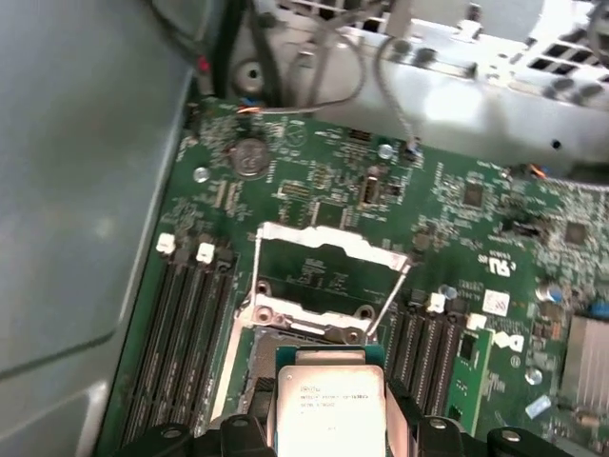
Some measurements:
Prompt: need distance the green circuit board near (496, 219) to point (38, 29)
Response: About 20.9 cm.

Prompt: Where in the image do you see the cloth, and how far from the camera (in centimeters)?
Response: No cloth in view.

